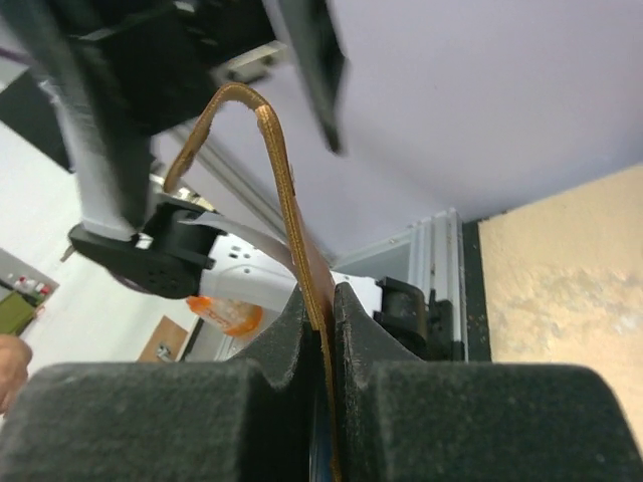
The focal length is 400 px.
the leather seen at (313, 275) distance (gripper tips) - 0.043 m
